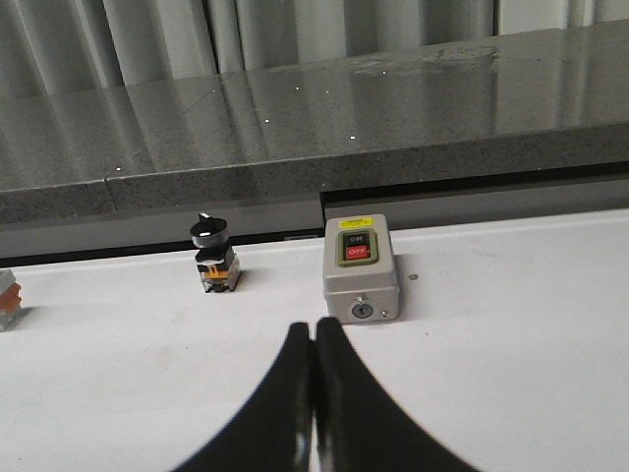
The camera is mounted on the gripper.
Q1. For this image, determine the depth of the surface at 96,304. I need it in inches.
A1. 18.7 in.

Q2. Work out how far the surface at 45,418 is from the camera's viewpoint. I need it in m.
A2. 0.349 m.

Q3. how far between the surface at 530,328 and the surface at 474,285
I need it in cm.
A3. 6.4 cm.

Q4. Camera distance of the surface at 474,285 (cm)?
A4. 41.5 cm.

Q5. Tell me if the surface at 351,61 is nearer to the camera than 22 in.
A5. No.

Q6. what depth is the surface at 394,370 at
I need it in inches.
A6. 13.5 in.

